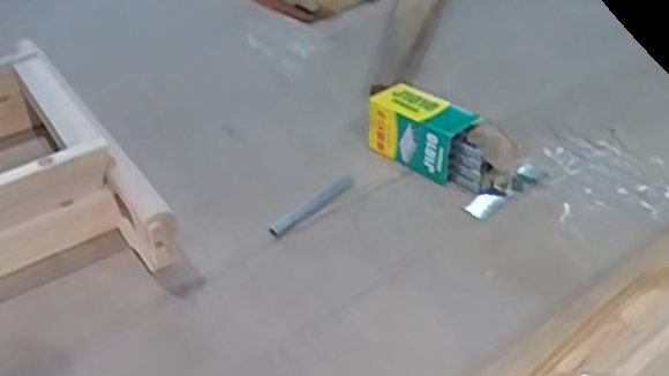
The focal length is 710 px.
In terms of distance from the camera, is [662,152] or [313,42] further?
[313,42]

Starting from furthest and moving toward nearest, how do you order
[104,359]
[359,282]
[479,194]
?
[479,194] > [359,282] > [104,359]

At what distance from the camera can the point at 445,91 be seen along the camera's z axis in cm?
88.0

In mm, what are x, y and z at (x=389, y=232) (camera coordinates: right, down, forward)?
(54, 44, 703)

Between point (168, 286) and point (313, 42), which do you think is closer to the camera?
point (168, 286)

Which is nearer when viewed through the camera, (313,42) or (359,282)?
(359,282)

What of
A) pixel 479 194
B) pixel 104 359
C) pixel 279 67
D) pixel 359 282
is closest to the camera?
pixel 104 359

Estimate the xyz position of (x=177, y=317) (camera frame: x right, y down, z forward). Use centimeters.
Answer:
(-13.4, 11.1, 60.4)

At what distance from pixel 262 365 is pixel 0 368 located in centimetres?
21.4

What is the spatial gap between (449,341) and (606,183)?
26.7 centimetres

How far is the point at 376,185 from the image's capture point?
2.510 ft

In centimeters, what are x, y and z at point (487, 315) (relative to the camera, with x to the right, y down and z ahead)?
(12.8, 10.6, 59.1)

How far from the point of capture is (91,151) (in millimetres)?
663

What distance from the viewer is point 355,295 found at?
623mm

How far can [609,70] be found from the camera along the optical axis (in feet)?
2.972

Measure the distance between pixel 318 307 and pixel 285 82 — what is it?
50.4 cm

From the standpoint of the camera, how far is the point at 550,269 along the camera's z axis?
617mm

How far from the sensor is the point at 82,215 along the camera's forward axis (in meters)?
0.686

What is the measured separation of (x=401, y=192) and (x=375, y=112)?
9.5cm

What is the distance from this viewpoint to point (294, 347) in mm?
576

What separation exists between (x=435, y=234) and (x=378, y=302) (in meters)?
0.105

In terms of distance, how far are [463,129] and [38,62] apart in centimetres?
52.5

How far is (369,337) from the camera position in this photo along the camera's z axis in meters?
0.588
